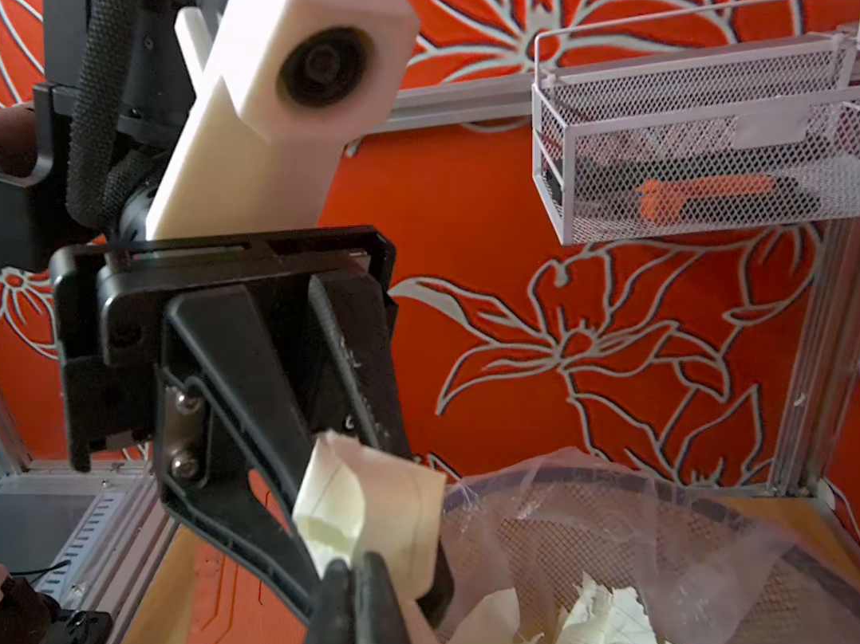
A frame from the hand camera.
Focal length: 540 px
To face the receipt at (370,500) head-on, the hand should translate 0.1 inches right and 0.4 inches up.
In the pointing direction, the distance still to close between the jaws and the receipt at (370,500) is 0.4 inches.
